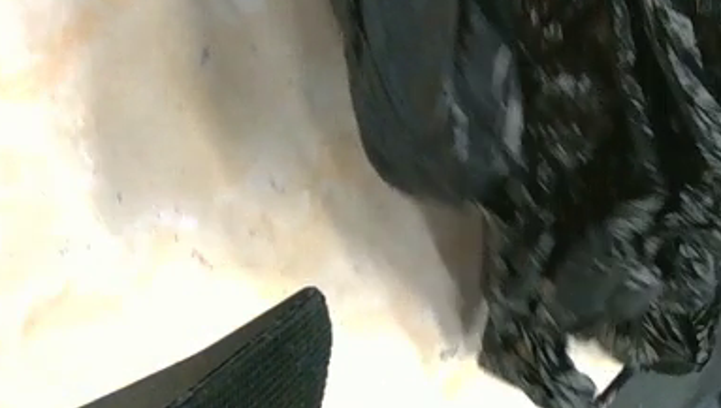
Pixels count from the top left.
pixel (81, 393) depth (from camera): 270 mm
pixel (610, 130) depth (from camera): 229 mm
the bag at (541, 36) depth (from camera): 235 mm
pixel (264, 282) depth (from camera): 308 mm
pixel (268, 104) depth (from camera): 315 mm
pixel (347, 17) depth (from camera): 275 mm
